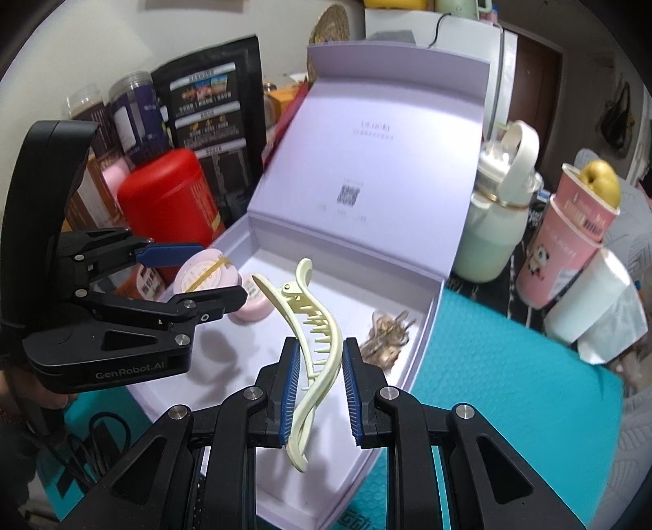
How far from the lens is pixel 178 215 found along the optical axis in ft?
0.705

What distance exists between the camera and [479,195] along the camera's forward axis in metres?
0.201

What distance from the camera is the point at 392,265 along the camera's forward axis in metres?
0.214

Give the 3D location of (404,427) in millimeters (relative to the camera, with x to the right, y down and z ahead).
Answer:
(23, 41, 58)

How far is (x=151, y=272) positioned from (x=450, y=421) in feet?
0.956

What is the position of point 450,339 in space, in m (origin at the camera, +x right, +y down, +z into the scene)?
(0.129, 0.061, 0.220)

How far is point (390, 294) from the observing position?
24.5 cm

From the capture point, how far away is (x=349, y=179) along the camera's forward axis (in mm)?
233

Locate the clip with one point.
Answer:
[316,347]

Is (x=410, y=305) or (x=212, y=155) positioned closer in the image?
(x=410, y=305)

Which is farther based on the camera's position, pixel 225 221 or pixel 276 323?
pixel 225 221

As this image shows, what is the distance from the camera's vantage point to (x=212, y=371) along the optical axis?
212 millimetres

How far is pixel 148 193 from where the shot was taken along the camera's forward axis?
0.184 metres

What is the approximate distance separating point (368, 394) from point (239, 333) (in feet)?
0.624

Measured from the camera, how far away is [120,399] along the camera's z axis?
0.185 meters

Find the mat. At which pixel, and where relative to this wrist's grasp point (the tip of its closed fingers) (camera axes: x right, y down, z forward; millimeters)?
(509, 387), offset (184, 71, 47)

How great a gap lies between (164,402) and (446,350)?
281mm

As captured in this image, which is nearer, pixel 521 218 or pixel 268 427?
pixel 268 427

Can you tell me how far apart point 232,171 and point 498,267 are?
348 mm
